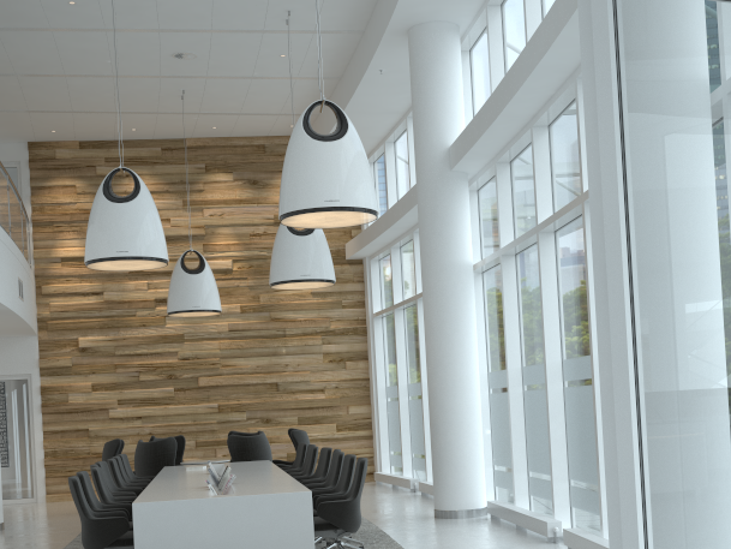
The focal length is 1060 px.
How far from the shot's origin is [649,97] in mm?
3913

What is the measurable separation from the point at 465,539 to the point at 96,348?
11045 millimetres

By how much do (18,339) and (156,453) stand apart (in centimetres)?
555

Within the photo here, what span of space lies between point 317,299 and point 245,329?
1491 mm

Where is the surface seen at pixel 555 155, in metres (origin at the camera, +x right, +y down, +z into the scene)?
(1.92, -1.19, 10.93)

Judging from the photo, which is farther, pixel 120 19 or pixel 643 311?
pixel 120 19

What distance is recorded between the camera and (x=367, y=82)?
1590 centimetres

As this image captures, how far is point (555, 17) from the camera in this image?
8.79 m

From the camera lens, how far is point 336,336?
20.4 metres

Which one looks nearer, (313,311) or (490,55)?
(490,55)

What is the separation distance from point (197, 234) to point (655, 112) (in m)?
17.0

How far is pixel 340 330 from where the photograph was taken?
2043 centimetres

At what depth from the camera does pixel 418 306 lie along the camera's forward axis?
1720cm

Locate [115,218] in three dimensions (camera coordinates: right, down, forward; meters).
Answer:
(-2.59, -0.57, 11.21)

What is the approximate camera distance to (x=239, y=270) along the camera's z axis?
803 inches

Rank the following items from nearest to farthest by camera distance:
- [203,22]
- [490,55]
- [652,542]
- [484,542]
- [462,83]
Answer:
[652,542]
[484,542]
[490,55]
[462,83]
[203,22]

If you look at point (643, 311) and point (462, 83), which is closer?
point (643, 311)

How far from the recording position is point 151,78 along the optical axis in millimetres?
17000

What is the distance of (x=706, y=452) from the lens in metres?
3.66

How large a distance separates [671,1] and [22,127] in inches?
673

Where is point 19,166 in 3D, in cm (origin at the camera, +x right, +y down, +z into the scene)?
(-645, -199, 2031)

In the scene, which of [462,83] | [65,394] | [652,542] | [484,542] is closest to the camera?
[652,542]

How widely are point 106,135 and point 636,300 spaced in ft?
57.1
